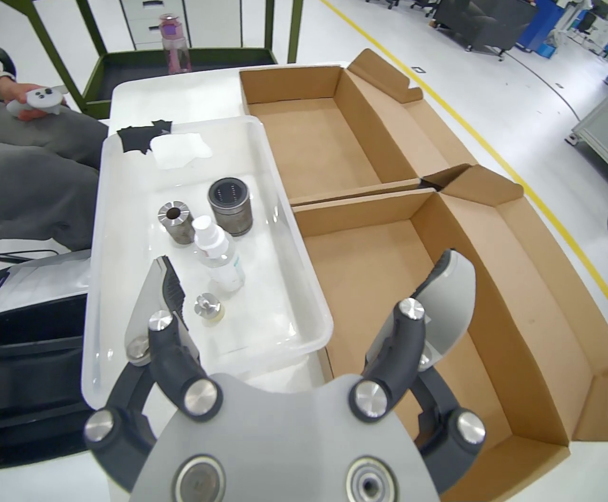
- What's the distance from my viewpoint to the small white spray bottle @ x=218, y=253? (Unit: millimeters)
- The camera is 207 millimeters from the small white spray bottle @ x=218, y=253.
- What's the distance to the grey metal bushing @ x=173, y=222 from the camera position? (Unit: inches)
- Somewhere near 11.0 inches.
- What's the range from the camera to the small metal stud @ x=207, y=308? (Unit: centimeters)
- The depth is 23.9 centimeters.
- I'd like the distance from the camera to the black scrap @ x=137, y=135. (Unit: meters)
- 0.279 meters from the camera.
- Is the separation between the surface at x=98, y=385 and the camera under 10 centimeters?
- No
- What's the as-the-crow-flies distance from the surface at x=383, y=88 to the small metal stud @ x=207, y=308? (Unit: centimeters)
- Just about 58.5 centimeters.
